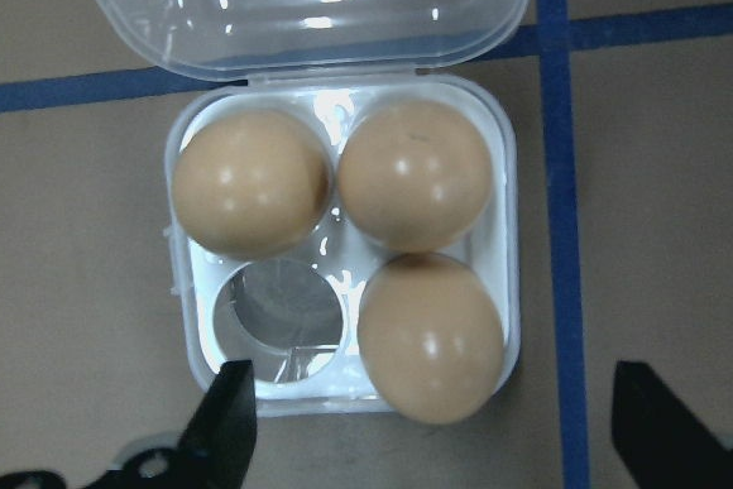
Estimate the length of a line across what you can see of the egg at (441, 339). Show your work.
Actual size ≈ 4.0 cm
Endpoints: (358, 339), (503, 339)
Apparent size = 503 − 358 = 145 px
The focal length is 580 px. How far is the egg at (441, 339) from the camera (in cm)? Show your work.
Distance from the camera = focal length × actual size ÷ apparent size = 580 × 4.0 ÷ 145 = 16.0 cm
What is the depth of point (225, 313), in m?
0.197
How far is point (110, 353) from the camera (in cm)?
22.0
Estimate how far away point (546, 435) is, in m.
0.218
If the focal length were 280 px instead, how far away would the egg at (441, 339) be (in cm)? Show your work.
Distance from the camera = focal length × actual size ÷ apparent size = 280 × 4.0 ÷ 145 = 7.7 cm
